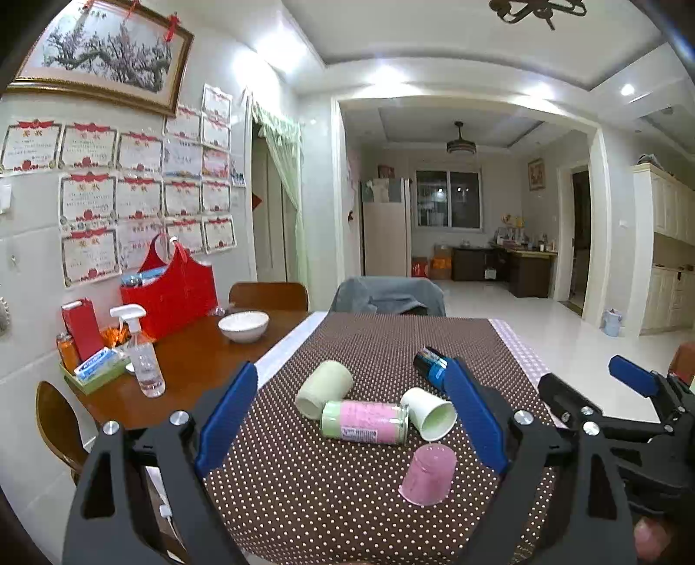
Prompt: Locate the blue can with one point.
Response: (430, 363)

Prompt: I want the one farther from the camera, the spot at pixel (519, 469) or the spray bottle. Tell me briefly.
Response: The spray bottle, by depth.

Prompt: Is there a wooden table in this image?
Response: yes

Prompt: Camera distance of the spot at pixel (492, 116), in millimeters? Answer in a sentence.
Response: I'd estimate 2742mm.

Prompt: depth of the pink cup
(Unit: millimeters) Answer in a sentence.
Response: Its depth is about 256mm.

